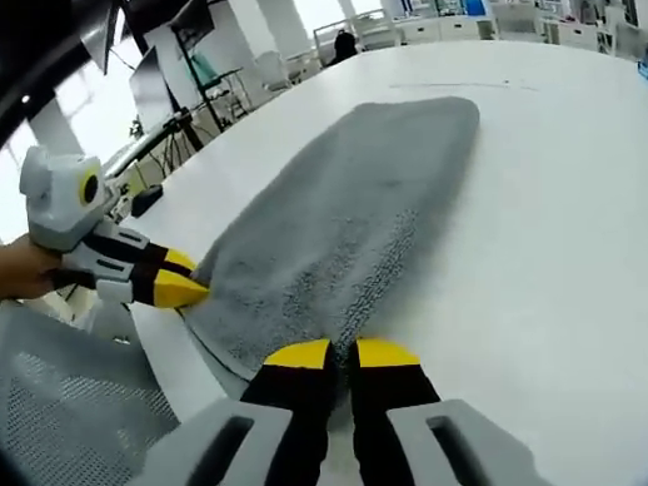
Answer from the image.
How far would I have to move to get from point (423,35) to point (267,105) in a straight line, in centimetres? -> 233.7
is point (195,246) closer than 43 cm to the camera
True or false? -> True
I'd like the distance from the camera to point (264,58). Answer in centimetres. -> 285.6
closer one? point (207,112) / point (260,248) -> point (260,248)
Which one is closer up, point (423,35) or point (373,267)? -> point (373,267)
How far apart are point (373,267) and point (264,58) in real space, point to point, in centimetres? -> 376.2
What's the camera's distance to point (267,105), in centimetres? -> 72.1
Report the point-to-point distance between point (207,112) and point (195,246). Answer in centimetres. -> 208.8
